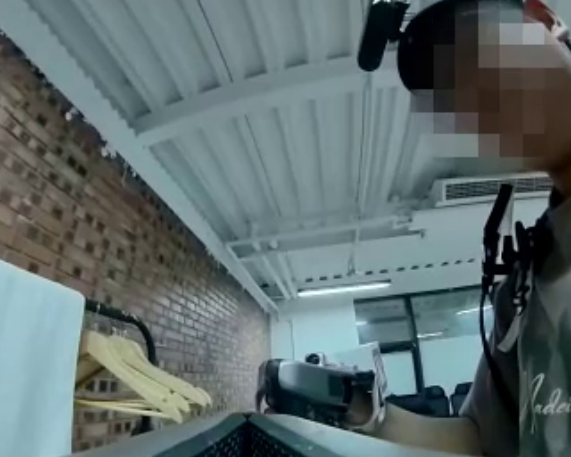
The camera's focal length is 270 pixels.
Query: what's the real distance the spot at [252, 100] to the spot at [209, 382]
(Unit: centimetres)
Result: About 190.6 cm.
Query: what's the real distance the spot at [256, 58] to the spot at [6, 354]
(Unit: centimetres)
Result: About 166.9 cm.
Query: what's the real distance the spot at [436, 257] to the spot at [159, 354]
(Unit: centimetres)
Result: About 428.0 cm.
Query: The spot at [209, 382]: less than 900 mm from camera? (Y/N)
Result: N.
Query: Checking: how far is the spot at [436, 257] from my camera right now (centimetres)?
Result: About 416.1 cm.
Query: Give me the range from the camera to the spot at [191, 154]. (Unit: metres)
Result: About 1.950 m.
